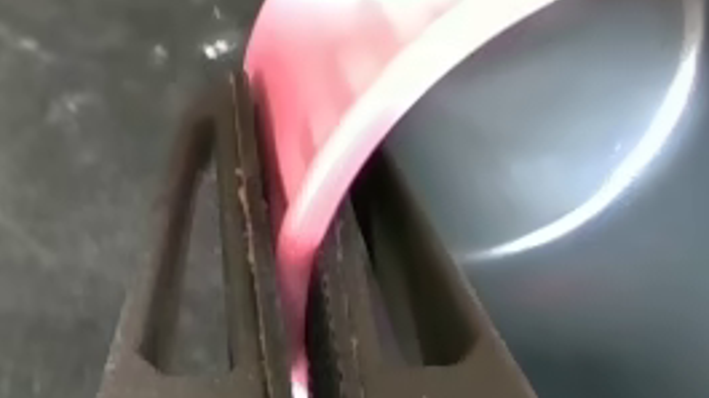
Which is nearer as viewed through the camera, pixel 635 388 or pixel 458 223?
pixel 635 388

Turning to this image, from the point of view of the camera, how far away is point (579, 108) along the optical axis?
157 millimetres

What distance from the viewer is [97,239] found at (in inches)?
6.29

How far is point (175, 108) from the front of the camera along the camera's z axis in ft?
0.505

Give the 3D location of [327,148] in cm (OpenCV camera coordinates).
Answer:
(-0.3, -0.5, 8.5)

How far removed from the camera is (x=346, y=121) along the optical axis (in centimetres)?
8.3

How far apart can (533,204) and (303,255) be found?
0.267 ft

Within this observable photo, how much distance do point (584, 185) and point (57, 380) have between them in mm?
107

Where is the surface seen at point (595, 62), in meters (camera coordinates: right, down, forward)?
(0.039, -0.023, 0.153)

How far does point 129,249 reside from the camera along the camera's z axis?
0.535ft

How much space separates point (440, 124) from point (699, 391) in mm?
55

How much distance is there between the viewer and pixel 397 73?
8.1cm

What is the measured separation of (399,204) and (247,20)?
2.62 inches

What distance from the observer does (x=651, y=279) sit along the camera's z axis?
15.1cm

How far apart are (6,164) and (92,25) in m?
0.030

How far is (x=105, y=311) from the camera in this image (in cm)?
16.7

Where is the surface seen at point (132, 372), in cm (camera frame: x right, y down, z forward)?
(-2.0, 1.6, 7.8)

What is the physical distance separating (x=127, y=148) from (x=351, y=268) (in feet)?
0.260

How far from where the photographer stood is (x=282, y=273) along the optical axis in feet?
0.299
